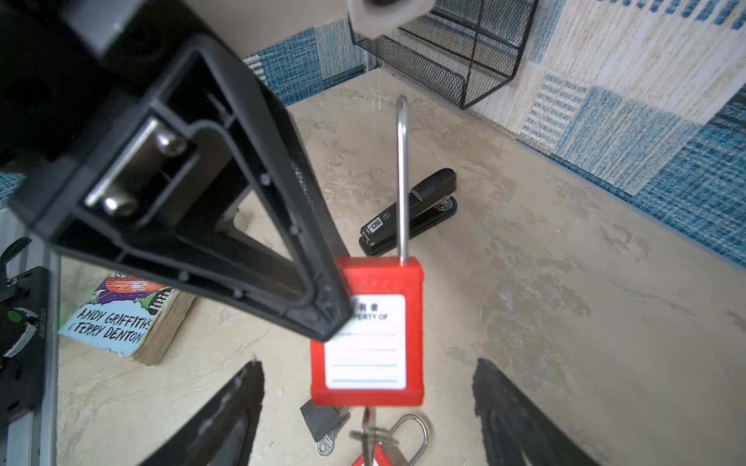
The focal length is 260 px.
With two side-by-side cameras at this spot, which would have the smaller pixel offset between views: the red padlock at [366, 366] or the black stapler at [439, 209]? the black stapler
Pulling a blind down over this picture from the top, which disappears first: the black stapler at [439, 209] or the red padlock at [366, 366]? the black stapler
